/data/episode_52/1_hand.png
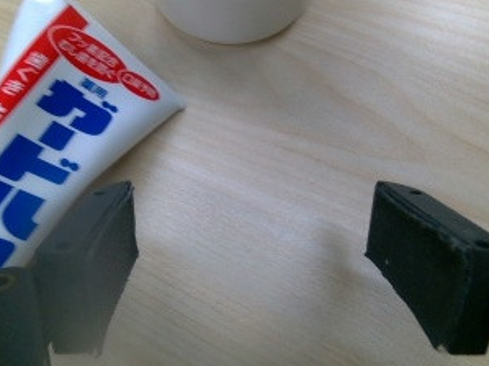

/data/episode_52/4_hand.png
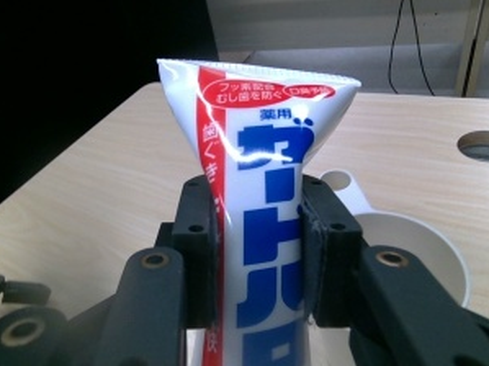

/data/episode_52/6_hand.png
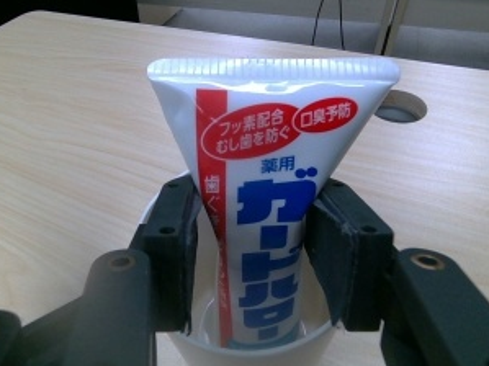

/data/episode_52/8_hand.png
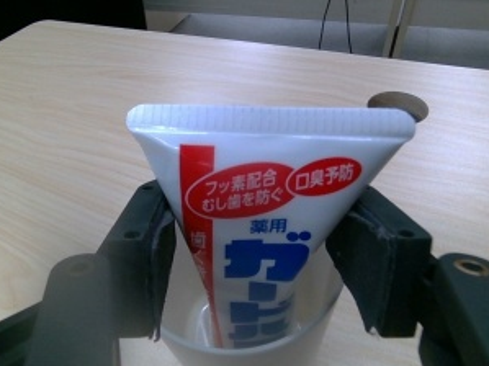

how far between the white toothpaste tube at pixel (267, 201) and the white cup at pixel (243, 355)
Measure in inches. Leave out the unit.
1.9
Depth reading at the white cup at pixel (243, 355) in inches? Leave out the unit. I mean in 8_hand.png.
3.8
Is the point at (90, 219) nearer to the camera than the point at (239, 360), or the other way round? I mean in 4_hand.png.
point at (239, 360)
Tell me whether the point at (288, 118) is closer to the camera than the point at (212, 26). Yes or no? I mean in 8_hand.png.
Yes
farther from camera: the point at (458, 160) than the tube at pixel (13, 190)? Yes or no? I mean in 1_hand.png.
Yes
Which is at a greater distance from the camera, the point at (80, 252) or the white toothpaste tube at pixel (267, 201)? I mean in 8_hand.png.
point at (80, 252)
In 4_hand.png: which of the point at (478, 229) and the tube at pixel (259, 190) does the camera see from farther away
point at (478, 229)
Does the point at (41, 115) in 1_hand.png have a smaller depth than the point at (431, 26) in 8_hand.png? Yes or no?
Yes
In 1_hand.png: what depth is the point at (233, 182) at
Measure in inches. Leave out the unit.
5.1
